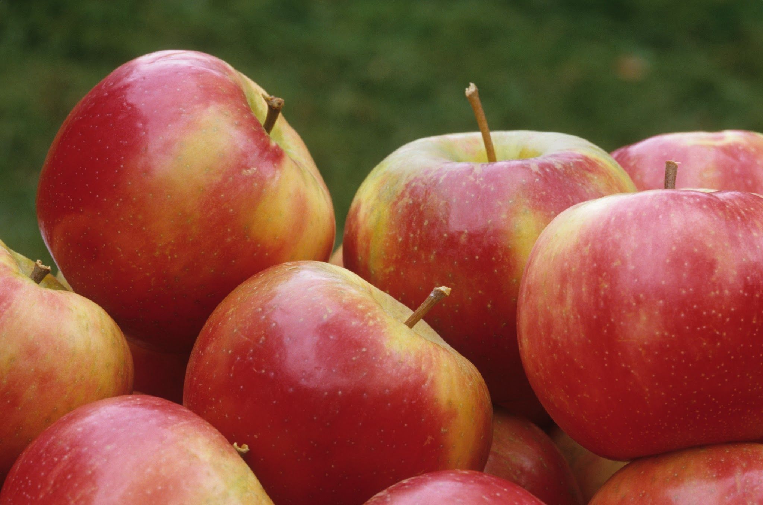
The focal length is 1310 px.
How wide is the apple at [177, 194], for grasping purposes? -> 0.067m
Looking at the picture, what's the actual width of the apple stem at [481, 120]? -> 0.003m
How long would a straight line from the apple at [177, 194] to the apple stem at [481, 120] be? -> 0.091m
Let me know the depth of the apple stem at [481, 120]. -> 0.363m
